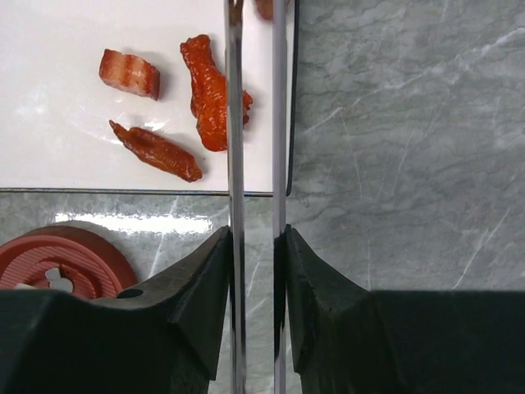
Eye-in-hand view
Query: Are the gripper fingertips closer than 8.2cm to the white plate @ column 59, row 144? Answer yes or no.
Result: No.
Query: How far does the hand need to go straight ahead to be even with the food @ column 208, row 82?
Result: 96mm.
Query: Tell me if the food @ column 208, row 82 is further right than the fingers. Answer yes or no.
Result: No.
